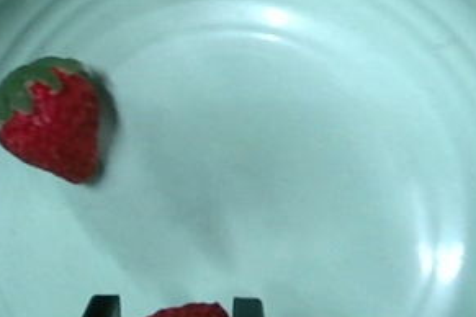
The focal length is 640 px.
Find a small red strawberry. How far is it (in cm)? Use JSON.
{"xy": [43, 110], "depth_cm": 17.1}
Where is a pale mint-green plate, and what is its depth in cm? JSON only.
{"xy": [363, 144], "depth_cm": 18.0}
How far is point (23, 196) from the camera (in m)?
0.202
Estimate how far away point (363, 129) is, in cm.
17.9
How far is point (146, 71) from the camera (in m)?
0.190
